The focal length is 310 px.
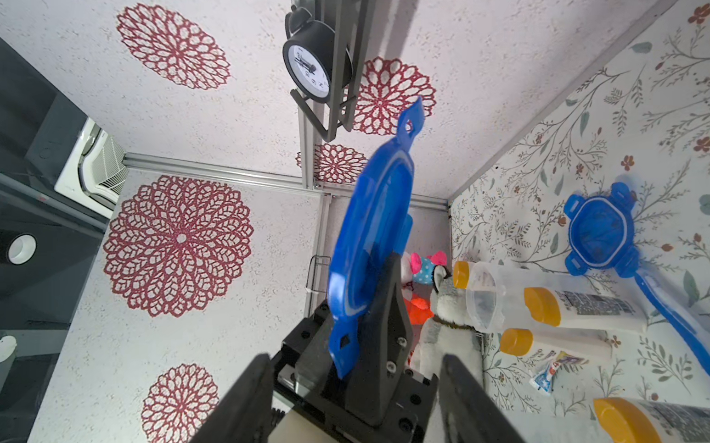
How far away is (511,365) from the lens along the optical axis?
553 millimetres

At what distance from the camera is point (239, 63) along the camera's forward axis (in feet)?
1.69

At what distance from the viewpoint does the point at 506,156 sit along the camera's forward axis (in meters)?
0.62

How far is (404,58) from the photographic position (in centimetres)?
48.4

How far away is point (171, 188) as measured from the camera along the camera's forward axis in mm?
884

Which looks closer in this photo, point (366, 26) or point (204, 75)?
point (366, 26)

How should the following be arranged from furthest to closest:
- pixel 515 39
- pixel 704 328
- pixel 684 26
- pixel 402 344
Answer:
pixel 515 39, pixel 684 26, pixel 704 328, pixel 402 344

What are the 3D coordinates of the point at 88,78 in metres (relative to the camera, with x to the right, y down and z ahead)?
(-0.516, -0.259, 0.578)

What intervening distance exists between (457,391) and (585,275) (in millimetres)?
435

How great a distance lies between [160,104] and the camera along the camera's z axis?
0.63 metres

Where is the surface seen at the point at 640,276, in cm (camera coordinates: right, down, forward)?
(30.0, 5.3, 32.7)

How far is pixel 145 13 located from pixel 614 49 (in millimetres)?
664

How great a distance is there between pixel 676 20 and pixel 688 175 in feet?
0.53

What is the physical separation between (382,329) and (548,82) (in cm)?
52.5

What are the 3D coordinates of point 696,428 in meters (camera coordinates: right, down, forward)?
(0.248, 0.139, 0.233)

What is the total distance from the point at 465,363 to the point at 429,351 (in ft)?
0.24

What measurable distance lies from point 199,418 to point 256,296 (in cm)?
27.8

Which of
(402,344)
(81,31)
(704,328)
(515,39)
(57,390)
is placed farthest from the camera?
(57,390)

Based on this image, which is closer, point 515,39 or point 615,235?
point 615,235

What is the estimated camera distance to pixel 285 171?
2.881 ft

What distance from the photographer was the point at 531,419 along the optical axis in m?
0.49

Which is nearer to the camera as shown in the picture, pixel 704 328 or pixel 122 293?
pixel 704 328

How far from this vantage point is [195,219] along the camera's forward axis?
87.0cm
